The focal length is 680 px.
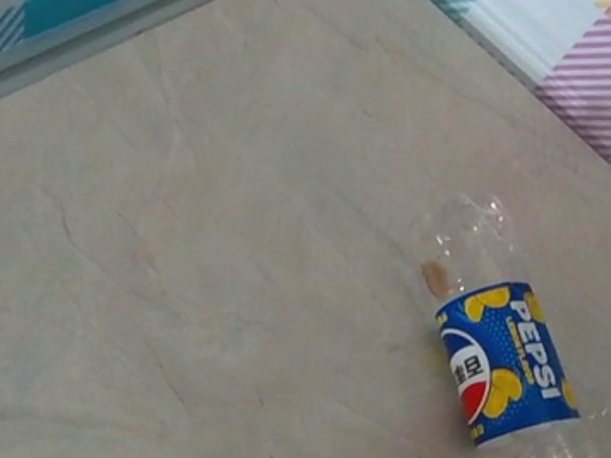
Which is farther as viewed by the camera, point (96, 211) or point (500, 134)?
point (500, 134)

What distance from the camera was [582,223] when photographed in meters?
0.500

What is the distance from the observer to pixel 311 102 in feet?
1.521

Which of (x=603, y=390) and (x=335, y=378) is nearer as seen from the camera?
(x=335, y=378)

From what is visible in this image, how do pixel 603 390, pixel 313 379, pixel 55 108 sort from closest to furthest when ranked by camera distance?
pixel 313 379 < pixel 55 108 < pixel 603 390

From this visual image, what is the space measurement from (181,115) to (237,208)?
0.233 ft

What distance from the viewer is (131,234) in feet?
1.192

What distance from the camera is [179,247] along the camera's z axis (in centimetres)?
36.9

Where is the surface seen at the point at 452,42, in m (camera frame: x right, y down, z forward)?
(0.121, -0.153, 0.558)

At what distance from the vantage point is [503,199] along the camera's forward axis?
1.582ft

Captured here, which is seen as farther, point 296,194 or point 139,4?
point 139,4

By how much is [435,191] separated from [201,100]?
0.166 m

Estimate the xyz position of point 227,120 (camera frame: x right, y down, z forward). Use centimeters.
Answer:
(-4.9, -6.7, 42.8)

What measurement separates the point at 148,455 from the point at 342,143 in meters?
0.239

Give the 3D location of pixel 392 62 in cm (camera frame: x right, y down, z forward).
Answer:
(6.6, -12.6, 51.7)

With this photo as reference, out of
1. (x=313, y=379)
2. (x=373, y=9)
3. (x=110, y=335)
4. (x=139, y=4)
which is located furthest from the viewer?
(x=373, y=9)

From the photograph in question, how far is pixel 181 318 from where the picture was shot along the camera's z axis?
1.141ft

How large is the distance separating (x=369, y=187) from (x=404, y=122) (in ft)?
0.237

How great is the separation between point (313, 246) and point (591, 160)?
0.278 metres

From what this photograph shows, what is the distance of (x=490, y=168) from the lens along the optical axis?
0.494m

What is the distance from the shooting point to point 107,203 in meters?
0.368

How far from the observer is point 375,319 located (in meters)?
0.389

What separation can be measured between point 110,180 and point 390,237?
17.2 centimetres
